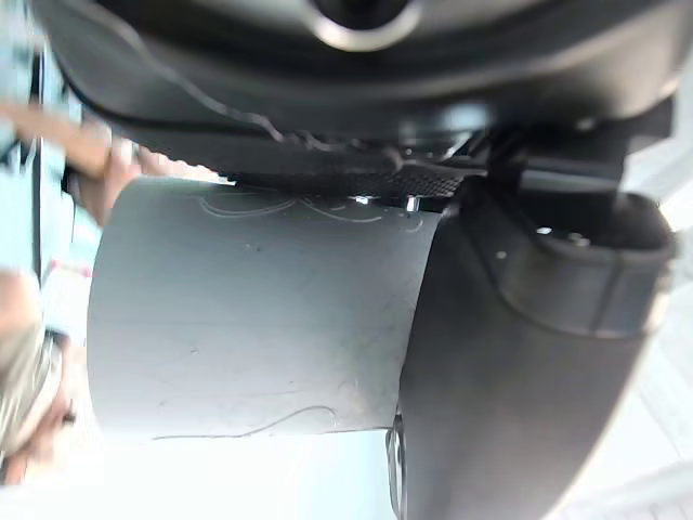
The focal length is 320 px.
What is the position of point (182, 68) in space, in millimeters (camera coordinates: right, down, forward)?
(-23, -27, 42)

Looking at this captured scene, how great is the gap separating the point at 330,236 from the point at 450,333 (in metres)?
0.040

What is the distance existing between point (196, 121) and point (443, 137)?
0.039 metres

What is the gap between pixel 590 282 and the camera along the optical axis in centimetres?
4.1

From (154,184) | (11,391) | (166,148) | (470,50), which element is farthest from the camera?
(11,391)

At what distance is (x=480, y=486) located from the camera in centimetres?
6.3

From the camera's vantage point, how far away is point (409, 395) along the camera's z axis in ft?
0.247

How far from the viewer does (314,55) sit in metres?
0.041

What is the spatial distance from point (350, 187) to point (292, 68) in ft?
0.125

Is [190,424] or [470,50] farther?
[190,424]

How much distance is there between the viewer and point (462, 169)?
6.0cm

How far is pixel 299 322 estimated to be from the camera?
7.7 centimetres

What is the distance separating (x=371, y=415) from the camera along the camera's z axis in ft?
0.270

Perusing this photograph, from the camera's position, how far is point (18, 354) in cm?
102.6

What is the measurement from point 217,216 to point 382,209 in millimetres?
43

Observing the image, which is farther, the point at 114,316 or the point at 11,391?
the point at 11,391

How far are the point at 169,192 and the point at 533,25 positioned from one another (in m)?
0.084

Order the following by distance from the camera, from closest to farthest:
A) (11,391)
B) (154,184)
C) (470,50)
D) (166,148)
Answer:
(470,50), (166,148), (154,184), (11,391)

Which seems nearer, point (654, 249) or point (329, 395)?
point (654, 249)

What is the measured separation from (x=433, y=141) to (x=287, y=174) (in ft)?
0.117

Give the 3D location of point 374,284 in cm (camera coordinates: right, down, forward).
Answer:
(0.3, 0.2, 8.1)

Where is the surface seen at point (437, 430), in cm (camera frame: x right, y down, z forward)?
(1.6, 3.1, 6.6)

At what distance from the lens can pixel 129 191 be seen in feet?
0.274
